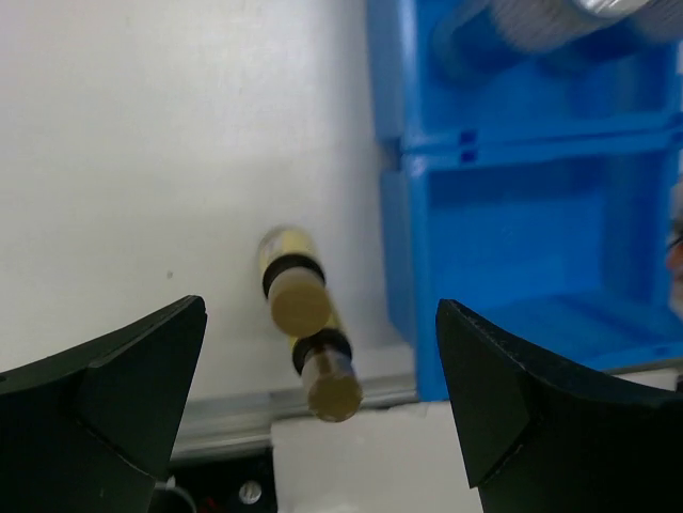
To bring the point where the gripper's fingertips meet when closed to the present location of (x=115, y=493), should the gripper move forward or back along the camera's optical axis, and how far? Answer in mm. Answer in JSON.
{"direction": "back", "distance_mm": 57}

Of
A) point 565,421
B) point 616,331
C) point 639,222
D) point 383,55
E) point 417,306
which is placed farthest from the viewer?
point 639,222

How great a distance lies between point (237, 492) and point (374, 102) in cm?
35.3

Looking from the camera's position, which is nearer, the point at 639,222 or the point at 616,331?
the point at 616,331

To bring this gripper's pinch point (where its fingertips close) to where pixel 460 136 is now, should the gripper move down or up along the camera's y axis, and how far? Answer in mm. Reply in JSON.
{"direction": "up", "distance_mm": 87}

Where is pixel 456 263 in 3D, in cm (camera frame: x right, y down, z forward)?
(10.7, 0.3, 36.7)

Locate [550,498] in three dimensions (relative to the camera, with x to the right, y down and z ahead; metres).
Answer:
(0.038, 0.042, 0.073)

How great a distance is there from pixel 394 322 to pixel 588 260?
196mm

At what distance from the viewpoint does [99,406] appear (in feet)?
0.281

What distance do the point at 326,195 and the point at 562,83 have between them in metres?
0.223

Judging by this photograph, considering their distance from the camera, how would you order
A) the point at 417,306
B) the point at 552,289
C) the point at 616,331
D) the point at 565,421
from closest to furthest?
the point at 565,421
the point at 417,306
the point at 616,331
the point at 552,289

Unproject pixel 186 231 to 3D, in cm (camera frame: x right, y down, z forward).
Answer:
(-11.6, -2.3, 32.9)

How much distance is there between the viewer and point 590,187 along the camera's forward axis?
0.372 m

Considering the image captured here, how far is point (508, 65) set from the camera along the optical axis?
0.279 m

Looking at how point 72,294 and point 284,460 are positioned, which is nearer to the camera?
point 72,294

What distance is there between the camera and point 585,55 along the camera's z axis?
0.311 m

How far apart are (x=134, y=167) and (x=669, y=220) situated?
419 millimetres

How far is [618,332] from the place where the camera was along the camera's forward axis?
1.028 feet

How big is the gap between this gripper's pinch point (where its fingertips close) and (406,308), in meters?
0.168

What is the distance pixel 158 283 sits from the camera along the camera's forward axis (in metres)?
0.333

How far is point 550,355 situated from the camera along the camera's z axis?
3.64 inches

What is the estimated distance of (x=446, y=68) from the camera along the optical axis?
12.85 inches

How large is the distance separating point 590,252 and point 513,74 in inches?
6.95

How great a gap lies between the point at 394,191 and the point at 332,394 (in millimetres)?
160

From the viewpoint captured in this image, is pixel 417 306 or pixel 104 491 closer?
pixel 104 491

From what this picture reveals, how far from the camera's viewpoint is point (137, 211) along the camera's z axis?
1.050ft

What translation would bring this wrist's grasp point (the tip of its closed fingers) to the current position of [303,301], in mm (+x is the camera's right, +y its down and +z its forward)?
(-9, 3, 54)
